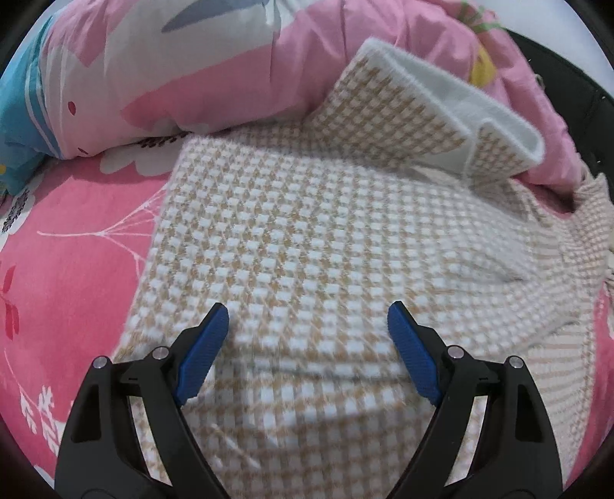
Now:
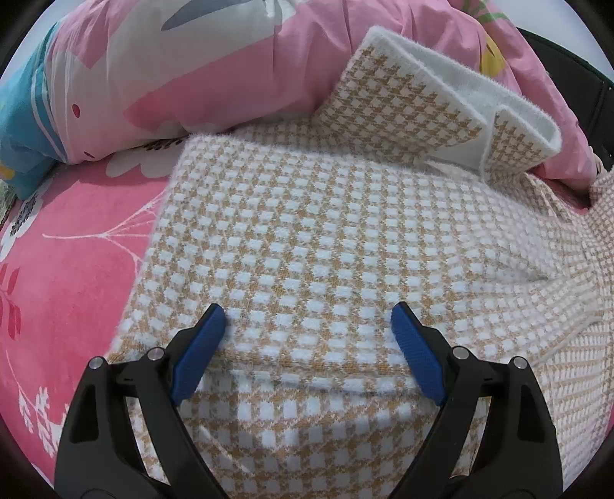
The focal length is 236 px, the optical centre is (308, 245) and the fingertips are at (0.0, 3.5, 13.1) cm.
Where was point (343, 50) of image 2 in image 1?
[338, 58]
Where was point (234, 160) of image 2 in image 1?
[231, 163]
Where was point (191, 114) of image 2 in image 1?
[187, 114]
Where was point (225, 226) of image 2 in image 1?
[223, 228]
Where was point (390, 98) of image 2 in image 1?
[380, 108]
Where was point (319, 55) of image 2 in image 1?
[314, 62]
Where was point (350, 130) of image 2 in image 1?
[341, 136]
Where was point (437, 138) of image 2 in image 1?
[423, 147]
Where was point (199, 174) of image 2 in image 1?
[198, 176]
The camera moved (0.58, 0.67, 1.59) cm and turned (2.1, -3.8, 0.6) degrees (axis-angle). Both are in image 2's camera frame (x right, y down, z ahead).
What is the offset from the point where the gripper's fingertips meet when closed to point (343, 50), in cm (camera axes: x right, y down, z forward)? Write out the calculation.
Same point in image 1: (338, 58)
Lens distortion: too large to triangulate
Estimated depth ≈ 14.7 cm
Right of the camera ≈ 3.0 cm
Down from the camera ≈ -16.5 cm
Offset = (right, down, depth) − fingertips = (3.0, -16.5, 14.7) − (0.0, 3.5, 13.1) = (3.0, -20.0, 1.6) cm
Is that point where the fingertips would close? no
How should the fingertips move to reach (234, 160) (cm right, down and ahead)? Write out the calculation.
Same point in image 1: (231, 163)
Lens distortion: small
Without the rotation = (231, 163) rotated by (-2.1, 3.8, -0.6) degrees = (248, 175)
Shift in y = 175 − 160 = 15 px
Pixels from centre = 175 − 245 = -70 px
Depth = (focal length × move down − pixels from centre × move ahead) / shift = (236 × 0.67 − (-70) × 1.59) / 15 = (158.12 − (-111.3)) / 15 = 269.42 / 15 = 18.0 cm
Right of the camera ≈ -6.0 cm
Down from the camera ≈ -7.0 cm
Offset = (right, down, depth) − fingertips = (-6.0, -7.0, 18.0) − (0.0, 3.5, 13.1) = (-6.0, -10.5, 4.9) cm
Is that point where the fingertips would close? no
